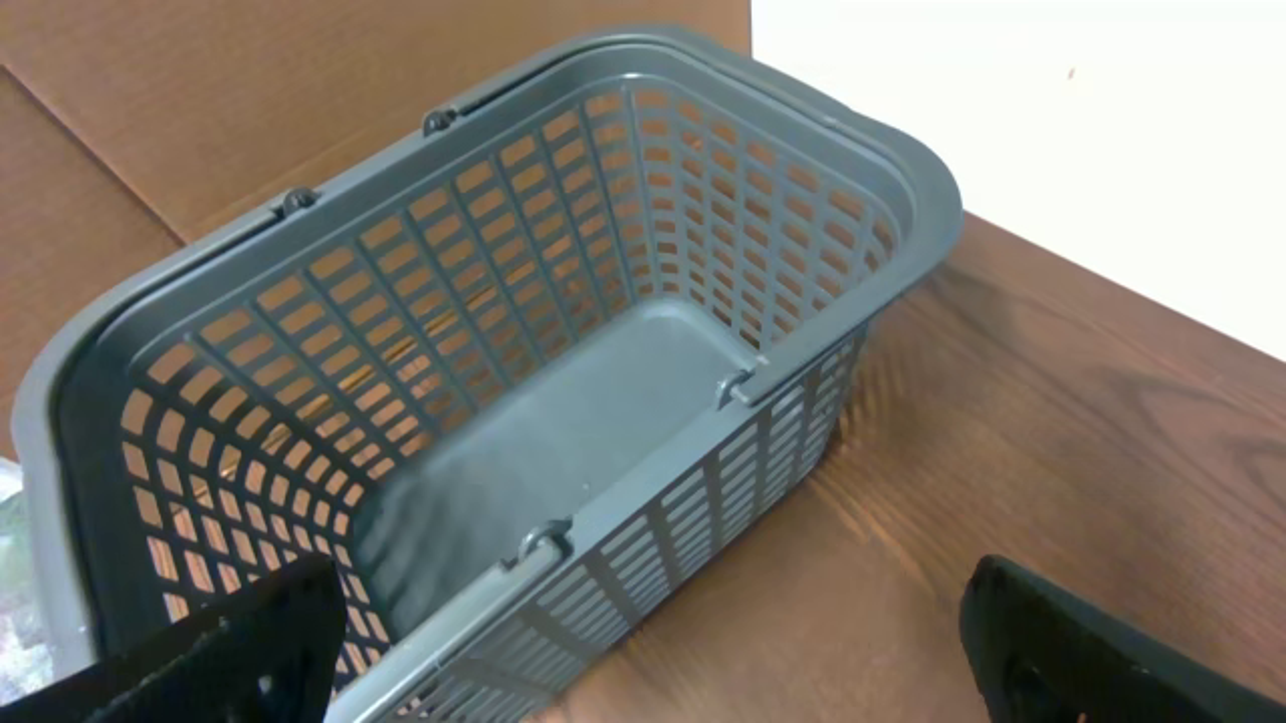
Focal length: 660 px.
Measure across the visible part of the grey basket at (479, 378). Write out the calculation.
True size: about 42.1 cm
Opposite edges: (54, 649), (936, 159)
Size in pixels = sqrt((936 - 54)^2 + (649 - 159)^2) = 1009 px
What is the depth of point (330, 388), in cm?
45.4
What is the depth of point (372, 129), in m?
0.556
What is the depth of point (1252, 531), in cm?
45.8
